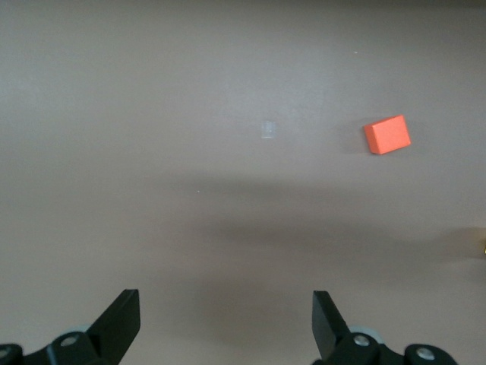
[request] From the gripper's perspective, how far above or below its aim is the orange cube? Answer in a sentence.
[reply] Shift 12 cm up to line up.
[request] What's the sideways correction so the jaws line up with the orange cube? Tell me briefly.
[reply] Close to 23 cm to the right.
